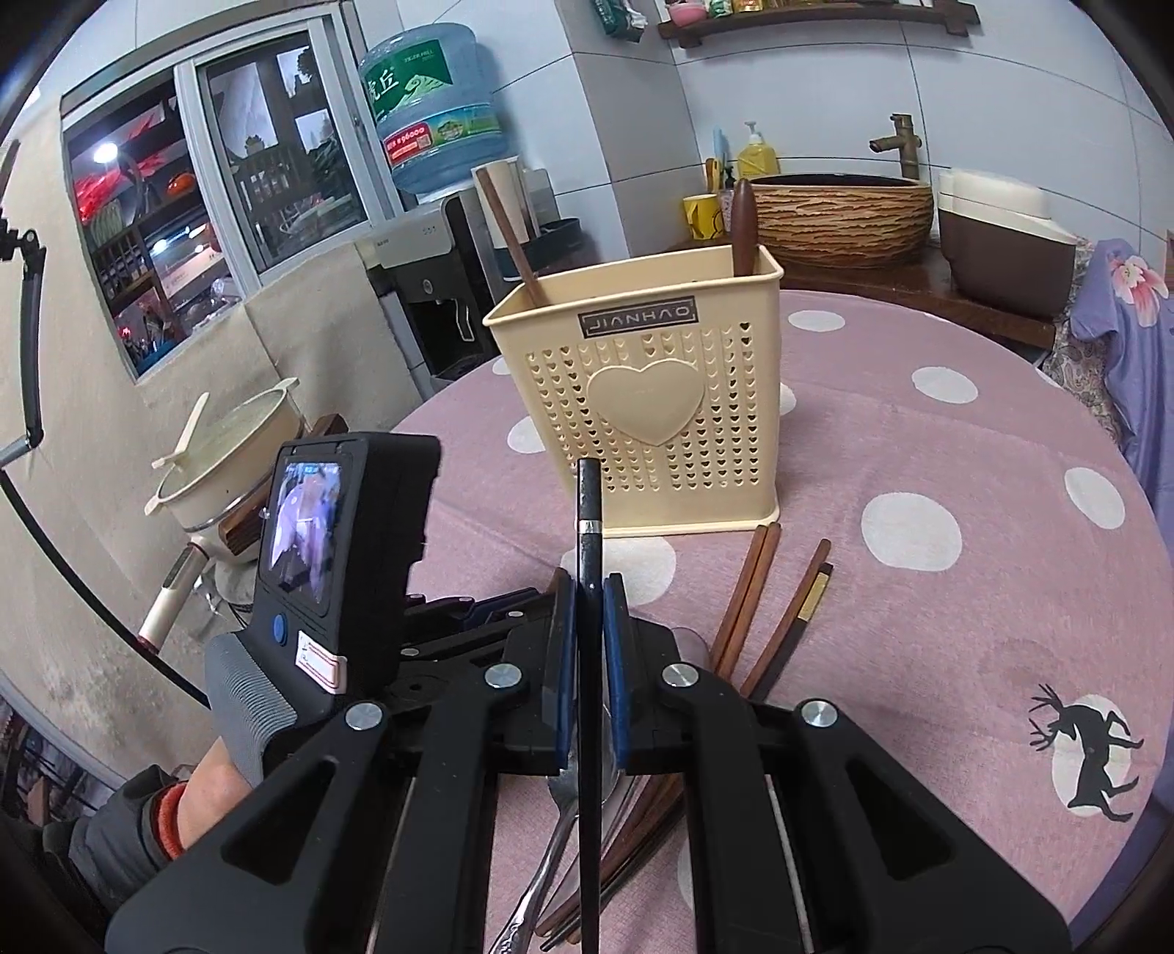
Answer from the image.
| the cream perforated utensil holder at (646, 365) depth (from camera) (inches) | 8.1 |
